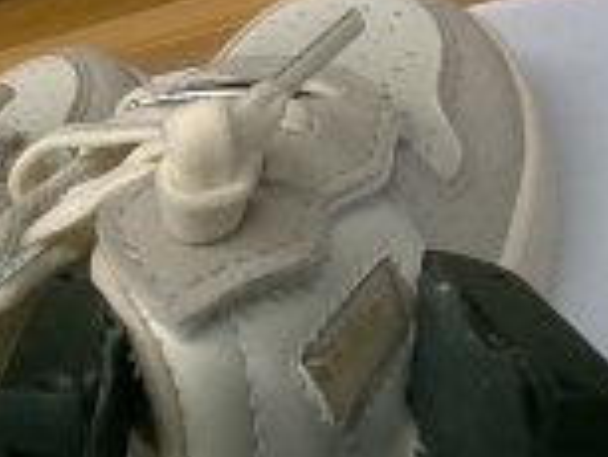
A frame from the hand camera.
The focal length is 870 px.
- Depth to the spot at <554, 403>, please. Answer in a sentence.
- Seen from the camera, the spot at <554, 403> lies at a depth of 7.0 cm.
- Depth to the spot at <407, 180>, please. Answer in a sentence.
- Seen from the camera, the spot at <407, 180> lies at a depth of 11.8 cm.
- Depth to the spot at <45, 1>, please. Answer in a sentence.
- Seen from the camera, the spot at <45, 1> lies at a depth of 29.8 cm.
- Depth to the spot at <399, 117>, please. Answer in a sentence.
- Seen from the camera, the spot at <399, 117> lies at a depth of 12.9 cm.
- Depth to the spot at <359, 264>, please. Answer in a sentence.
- Seen from the camera, the spot at <359, 264> lies at a depth of 10.0 cm.
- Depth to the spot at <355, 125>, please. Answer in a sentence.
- Seen from the camera, the spot at <355, 125> lies at a depth of 12.1 cm.
